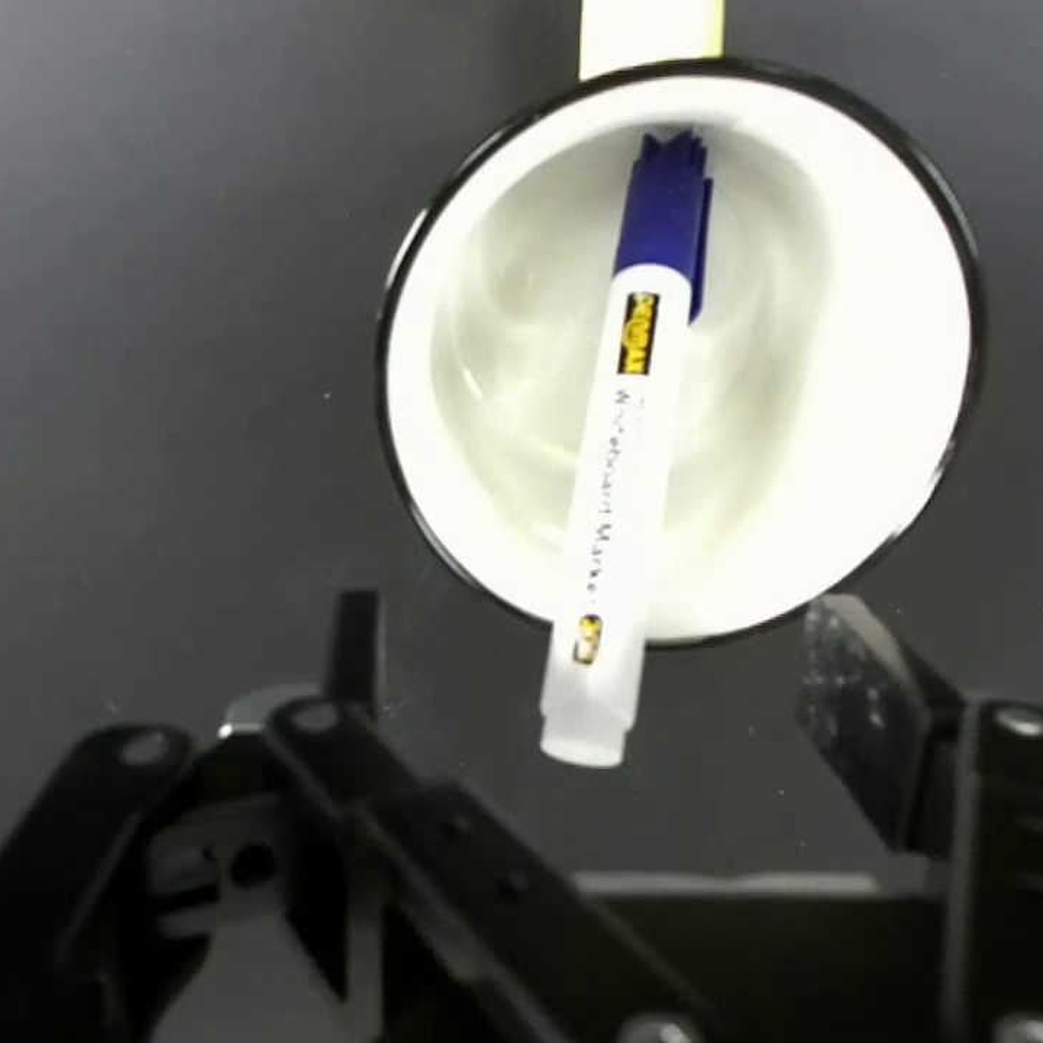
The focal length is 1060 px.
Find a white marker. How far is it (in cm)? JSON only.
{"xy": [625, 436], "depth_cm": 18.7}
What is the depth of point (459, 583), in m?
0.279
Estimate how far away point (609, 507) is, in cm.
18.1
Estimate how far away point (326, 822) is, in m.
0.104
